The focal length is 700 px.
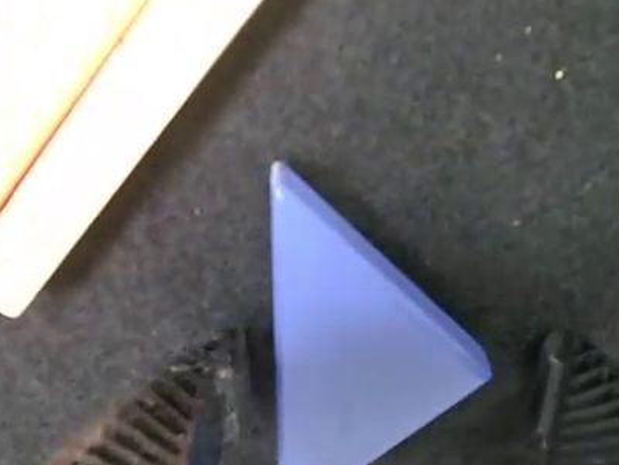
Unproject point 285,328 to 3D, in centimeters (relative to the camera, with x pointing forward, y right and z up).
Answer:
(10.9, -0.4, -1.5)

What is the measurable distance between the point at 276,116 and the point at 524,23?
3.5 centimetres

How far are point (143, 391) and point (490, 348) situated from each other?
5.7cm

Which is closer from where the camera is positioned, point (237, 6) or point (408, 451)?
point (237, 6)

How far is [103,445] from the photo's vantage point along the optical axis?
94 millimetres

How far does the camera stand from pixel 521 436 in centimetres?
12.5

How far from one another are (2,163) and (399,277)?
0.194 ft

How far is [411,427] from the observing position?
0.114 meters

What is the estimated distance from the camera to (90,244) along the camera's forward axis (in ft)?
0.362

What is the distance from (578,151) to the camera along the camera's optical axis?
10.1cm

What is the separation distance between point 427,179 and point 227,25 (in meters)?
0.037

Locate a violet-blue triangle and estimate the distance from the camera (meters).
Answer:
(348, 351), 0.109 meters

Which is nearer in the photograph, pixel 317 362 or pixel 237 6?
pixel 237 6

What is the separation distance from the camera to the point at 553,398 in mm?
104

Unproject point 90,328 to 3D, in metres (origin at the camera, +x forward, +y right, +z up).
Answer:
(0.117, -0.037, -0.016)

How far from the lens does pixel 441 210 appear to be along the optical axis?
0.348ft

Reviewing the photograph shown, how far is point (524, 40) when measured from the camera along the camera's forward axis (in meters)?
0.095
